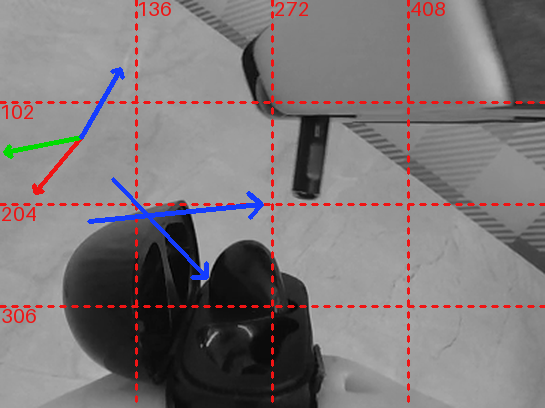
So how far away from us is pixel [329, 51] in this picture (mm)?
~89 mm
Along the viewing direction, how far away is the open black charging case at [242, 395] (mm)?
~66 mm
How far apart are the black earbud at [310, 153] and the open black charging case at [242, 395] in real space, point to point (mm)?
~54 mm
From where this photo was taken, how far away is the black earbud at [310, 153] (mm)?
~107 mm
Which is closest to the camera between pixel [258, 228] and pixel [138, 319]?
pixel [138, 319]
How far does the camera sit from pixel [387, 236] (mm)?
~549 mm
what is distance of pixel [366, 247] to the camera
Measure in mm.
~521 mm
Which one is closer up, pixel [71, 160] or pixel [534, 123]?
pixel [71, 160]
